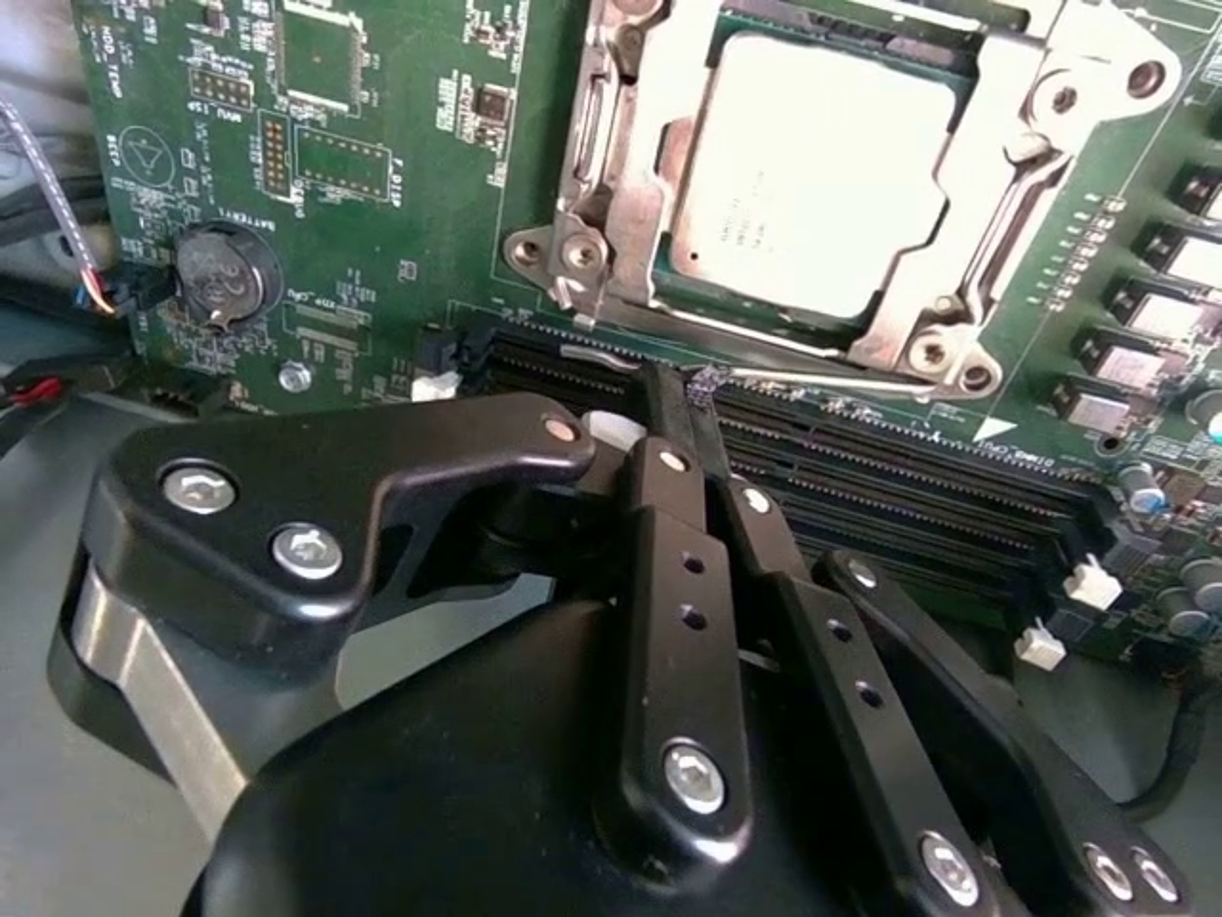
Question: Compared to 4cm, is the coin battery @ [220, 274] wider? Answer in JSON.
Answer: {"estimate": false}

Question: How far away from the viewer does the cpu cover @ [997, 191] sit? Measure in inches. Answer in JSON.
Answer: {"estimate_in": 4.9}

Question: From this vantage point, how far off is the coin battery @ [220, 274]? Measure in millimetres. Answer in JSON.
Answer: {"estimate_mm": 164}

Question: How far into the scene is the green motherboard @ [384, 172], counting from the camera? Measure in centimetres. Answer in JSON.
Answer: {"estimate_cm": 15.1}

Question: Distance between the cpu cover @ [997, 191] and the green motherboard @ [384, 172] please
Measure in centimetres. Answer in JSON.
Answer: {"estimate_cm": 11.4}

